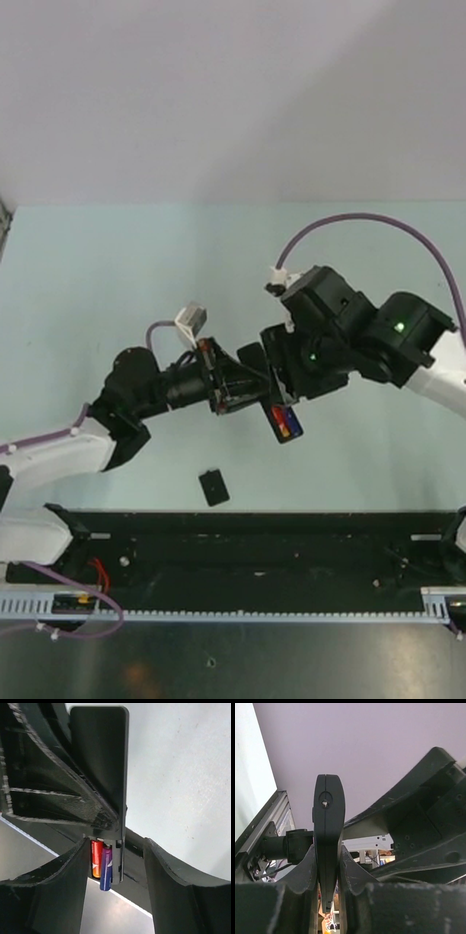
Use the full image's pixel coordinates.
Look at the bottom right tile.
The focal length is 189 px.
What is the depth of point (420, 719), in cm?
59.6
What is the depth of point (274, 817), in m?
0.601
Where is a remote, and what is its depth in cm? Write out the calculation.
Location: (328, 808)
Edge pixels: (314, 842), (340, 844)
Span in pixels = sqrt((340 - 314)^2 + (844 - 842)^2) = 26 px
True span: about 1.2 cm
Distance from the camera = focal length * true span / span in pixels = 189 * 1.2 / 26 = 8.7 cm
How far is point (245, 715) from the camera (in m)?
0.497
